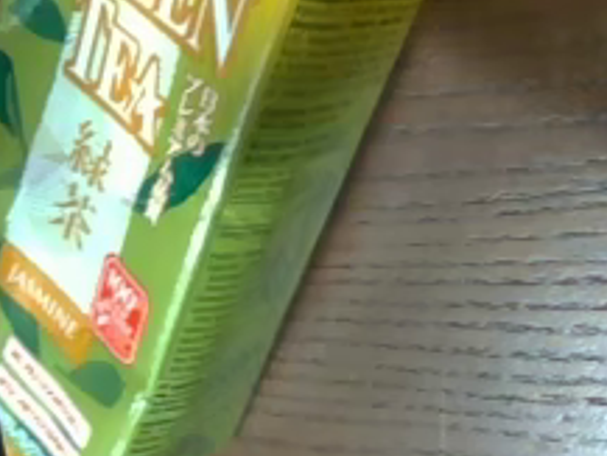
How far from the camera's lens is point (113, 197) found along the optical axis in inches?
5.53

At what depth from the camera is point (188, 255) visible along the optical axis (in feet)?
0.432

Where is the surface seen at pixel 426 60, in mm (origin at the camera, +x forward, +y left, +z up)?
(144, -20, 27)

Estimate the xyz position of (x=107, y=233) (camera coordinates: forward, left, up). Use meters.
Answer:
(0.142, 0.030, -0.001)

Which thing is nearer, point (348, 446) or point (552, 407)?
point (552, 407)

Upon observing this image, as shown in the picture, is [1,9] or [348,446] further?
[348,446]

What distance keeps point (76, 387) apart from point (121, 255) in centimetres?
2.6

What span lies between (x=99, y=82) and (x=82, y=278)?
3.2 centimetres

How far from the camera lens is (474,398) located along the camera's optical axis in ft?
0.507

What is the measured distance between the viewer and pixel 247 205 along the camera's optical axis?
129 millimetres

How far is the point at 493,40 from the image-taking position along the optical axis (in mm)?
136

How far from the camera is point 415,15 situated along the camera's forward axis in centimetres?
13.8

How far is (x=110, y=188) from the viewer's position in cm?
14.0

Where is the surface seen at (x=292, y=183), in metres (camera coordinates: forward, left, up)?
(0.134, 0.001, 0.007)

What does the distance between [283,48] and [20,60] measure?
0.174 feet

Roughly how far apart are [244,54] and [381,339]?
66 millimetres

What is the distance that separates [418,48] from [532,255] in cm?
3.8

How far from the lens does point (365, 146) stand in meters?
0.154

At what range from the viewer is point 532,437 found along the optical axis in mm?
150
